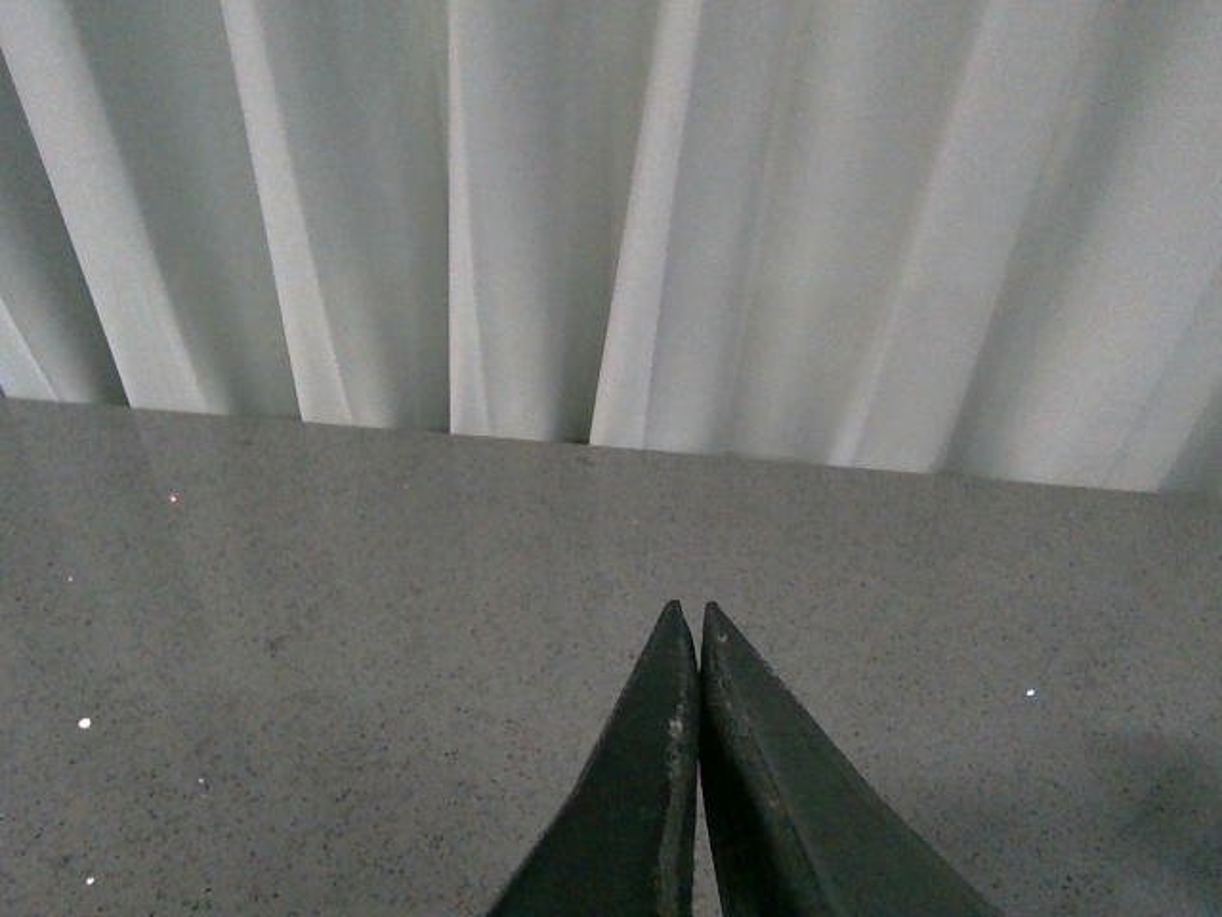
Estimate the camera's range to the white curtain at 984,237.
51.6 cm

